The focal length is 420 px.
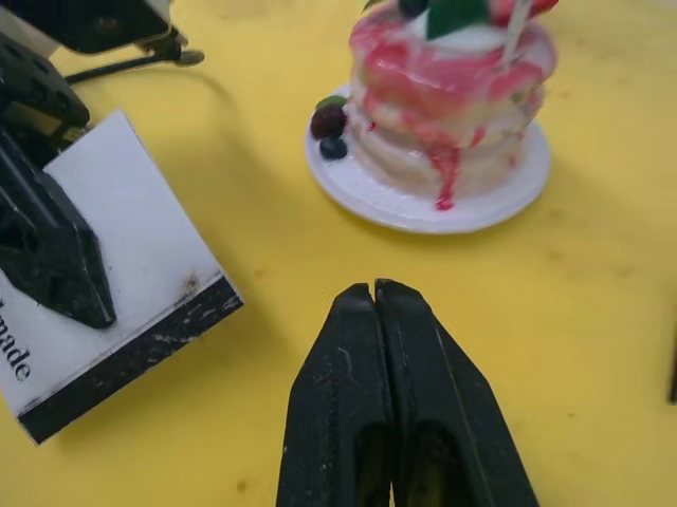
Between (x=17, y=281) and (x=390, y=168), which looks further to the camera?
(x=390, y=168)

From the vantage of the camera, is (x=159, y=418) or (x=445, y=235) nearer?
(x=159, y=418)

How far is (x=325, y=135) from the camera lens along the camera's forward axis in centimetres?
20.1

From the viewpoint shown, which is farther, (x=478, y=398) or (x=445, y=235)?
(x=445, y=235)

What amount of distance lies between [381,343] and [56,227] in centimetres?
10.5

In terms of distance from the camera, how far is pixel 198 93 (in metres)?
0.249

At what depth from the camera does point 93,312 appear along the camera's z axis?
0.122 metres

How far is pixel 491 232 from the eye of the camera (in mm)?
189

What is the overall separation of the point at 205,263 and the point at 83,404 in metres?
0.060

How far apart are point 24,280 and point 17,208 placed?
0.069 feet

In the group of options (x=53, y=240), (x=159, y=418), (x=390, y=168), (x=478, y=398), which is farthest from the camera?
(x=390, y=168)

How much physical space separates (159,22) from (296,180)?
0.294ft

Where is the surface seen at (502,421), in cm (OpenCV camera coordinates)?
(2.5, 2.6, 6.3)

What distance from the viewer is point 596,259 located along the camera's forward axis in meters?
0.179

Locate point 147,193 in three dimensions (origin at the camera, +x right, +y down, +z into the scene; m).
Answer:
(-0.061, -0.019, 0.126)

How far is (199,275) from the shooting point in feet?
0.403

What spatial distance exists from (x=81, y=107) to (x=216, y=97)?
107 mm

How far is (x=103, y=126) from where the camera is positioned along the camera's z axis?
0.422 ft

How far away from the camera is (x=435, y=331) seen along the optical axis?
73 millimetres

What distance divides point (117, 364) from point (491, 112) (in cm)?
15.4

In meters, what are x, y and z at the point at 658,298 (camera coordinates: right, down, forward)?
(0.131, 0.017, 0.167)

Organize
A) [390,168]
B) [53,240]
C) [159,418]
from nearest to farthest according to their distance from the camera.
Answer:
1. [53,240]
2. [159,418]
3. [390,168]

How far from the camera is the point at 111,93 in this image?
25.2cm
